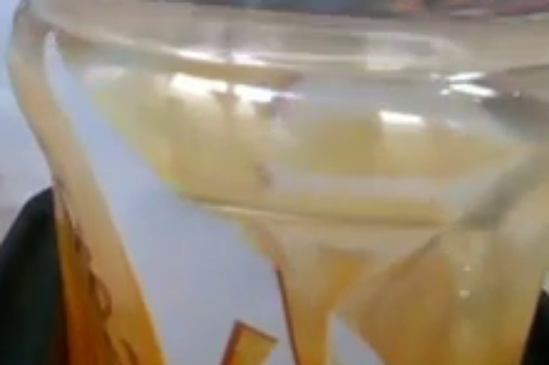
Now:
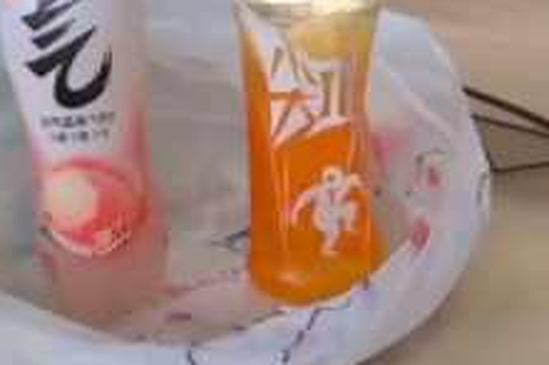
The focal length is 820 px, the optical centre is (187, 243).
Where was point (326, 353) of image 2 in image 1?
out of view
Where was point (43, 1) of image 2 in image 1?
out of view
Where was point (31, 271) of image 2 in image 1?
out of view
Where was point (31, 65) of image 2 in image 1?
out of view
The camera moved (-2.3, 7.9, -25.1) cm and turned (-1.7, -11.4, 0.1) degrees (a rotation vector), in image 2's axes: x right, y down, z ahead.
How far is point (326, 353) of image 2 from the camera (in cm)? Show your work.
Match in image 1: out of view, so can't triangulate
Estimated depth ≈ 32.2 cm
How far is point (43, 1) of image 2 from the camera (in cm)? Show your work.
Match in image 1: out of view, so can't triangulate
Estimated depth ≈ 34.8 cm
